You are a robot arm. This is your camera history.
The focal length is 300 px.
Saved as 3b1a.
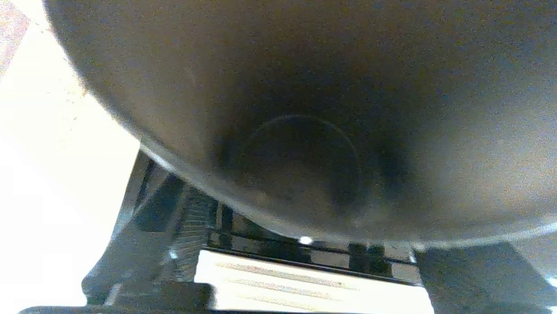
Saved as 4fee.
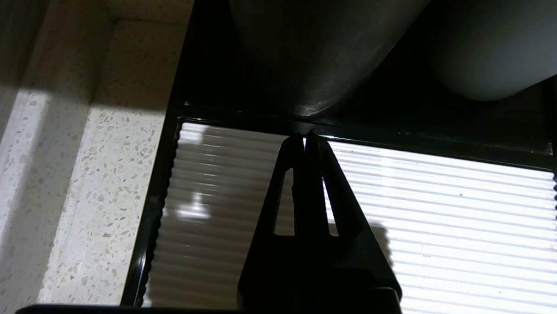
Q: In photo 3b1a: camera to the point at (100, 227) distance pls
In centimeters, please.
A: 19.3 centimetres
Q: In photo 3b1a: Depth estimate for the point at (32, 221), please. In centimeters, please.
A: 18.7 centimetres
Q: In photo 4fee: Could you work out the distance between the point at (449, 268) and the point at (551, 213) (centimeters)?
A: 6.0 centimetres
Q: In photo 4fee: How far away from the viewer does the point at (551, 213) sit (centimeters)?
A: 14.8 centimetres
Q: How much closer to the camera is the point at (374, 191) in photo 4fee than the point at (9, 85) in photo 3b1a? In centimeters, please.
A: 2.4 centimetres
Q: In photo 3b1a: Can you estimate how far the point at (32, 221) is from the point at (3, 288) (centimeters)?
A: 3.8 centimetres
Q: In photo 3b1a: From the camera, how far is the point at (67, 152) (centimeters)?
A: 20.3 centimetres
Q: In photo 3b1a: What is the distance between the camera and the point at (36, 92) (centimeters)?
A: 19.0 centimetres
